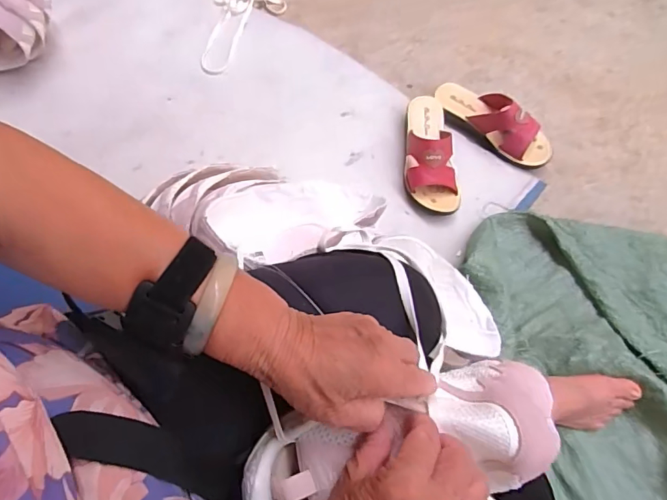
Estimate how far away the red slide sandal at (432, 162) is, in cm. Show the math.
Edge pixels: (420, 96), (436, 213)
Physical size ≈ 20.8 cm
Apparent size = √((436 - 420)² + (213 - 96)²) = 118 px
Focal length ≈ 480 px
Distance = focal length · physical size / apparent size = 480 · 20.8 / 118 = 84.6 cm
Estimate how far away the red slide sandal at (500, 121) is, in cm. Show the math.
Edge pixels: (444, 83), (546, 163)
Physical size ≈ 23.5 cm
Apparent size = √((546 - 444)² + (163 - 83)²) = 130 px
Distance = focal length · physical size / apparent size = 480 · 23.5 / 130 = 86.8 cm
